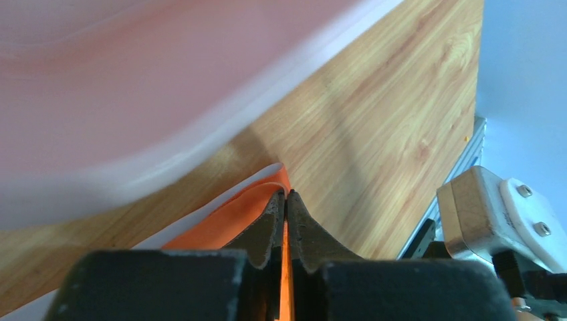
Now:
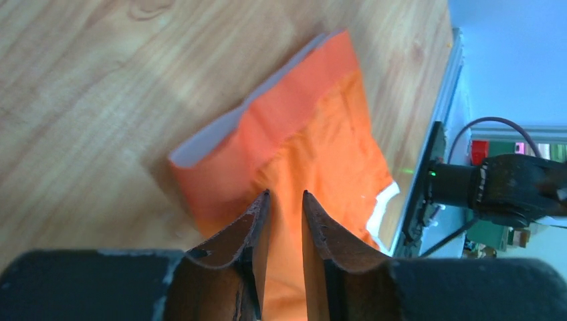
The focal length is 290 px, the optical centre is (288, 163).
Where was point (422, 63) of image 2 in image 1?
[426, 161]
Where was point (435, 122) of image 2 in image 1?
[426, 221]
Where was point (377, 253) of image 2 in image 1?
on the gripper
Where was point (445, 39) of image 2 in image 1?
[463, 133]
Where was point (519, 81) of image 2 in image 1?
[536, 190]
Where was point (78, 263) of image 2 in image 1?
on the gripper
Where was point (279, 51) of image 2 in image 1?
[205, 182]
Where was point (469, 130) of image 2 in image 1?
hidden
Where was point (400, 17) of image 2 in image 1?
[407, 117]
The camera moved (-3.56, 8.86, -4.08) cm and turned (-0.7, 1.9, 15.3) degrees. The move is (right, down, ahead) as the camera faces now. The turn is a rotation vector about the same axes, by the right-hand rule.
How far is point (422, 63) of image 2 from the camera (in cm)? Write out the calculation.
Same point in image 1: (426, 161)
Lens distortion: small
With the camera's turn undone = (426, 161) rotated by (0.7, -1.9, -15.3) degrees = (409, 123)
Parallax in y = 123 - 63 = 60 px
Pixels from centre = 123 - 163 = -40 px
Depth = (focal length * move down - pixels from centre * move ahead) / parallax = (290 * 8.86 - (-40) * (-4.08)) / 60 = (2569.4 - 163.2) / 60 = 2406.2 / 60 = 40.1 cm
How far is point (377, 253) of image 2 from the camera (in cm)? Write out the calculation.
Same point in image 1: it moves with the camera, so can't triangulate
Estimated depth ~ 7.6 cm
